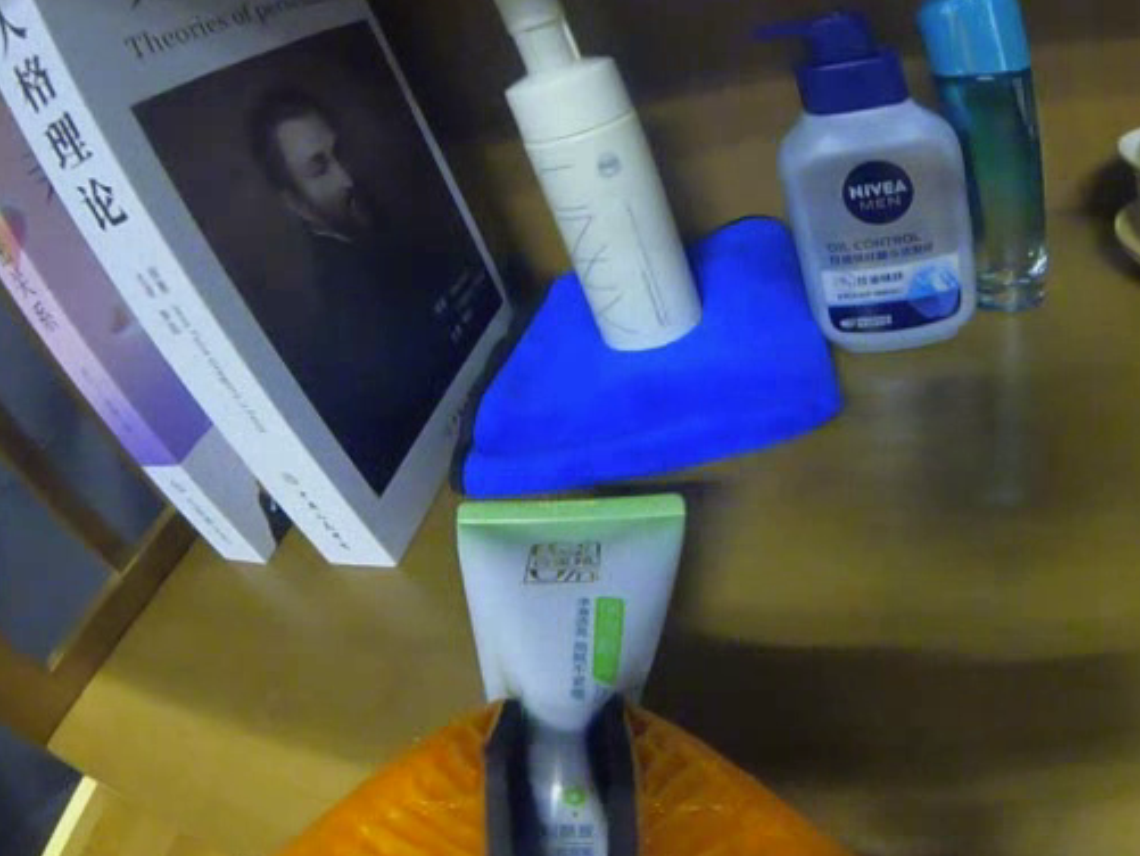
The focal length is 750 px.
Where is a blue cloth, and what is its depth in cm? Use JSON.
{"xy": [592, 417], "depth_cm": 25.4}
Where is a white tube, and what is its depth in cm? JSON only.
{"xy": [572, 558], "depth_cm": 15.3}
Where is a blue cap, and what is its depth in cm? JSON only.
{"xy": [977, 46], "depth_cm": 18.2}
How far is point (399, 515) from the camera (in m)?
0.258
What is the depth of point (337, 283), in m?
0.242
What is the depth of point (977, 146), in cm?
20.8
